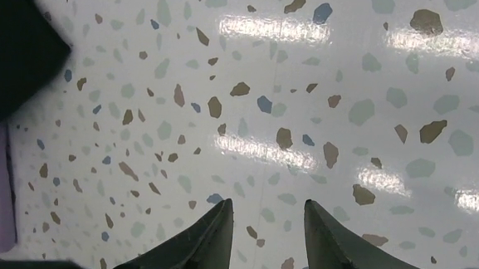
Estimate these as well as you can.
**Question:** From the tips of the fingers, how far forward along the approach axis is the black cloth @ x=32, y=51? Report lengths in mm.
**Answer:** 240 millimeters

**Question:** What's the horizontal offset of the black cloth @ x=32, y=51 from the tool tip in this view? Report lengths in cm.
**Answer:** Left: 25.9 centimeters

